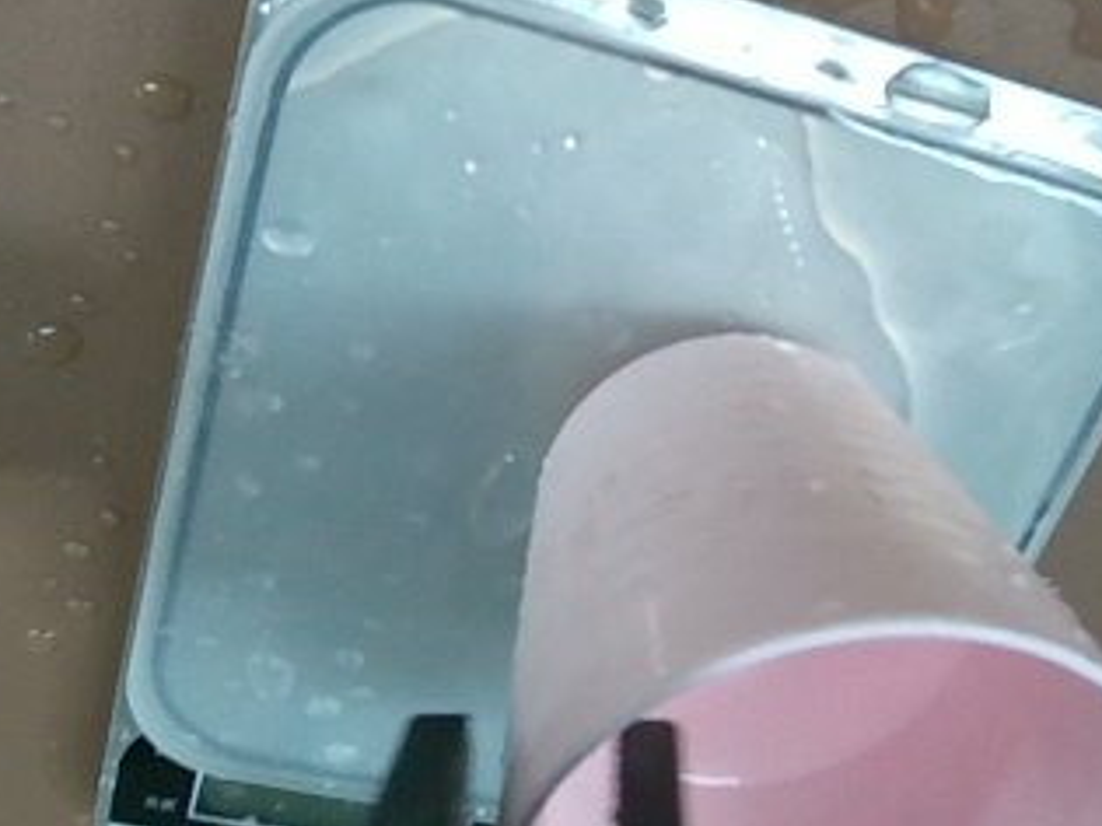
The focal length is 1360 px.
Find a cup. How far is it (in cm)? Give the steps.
Position in the image: (767, 575)
Endpoints: (508, 741), (1087, 637)
Apparent span = √((1087 − 508)² + (741 − 637)²) = 588 px
Actual span ≈ 6.2 cm
Distance = focal length × actual span / apparent span = 1360 × 6.2 / 588 = 14.3 cm
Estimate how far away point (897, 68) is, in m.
0.201
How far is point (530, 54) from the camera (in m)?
0.183
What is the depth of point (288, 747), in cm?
23.6
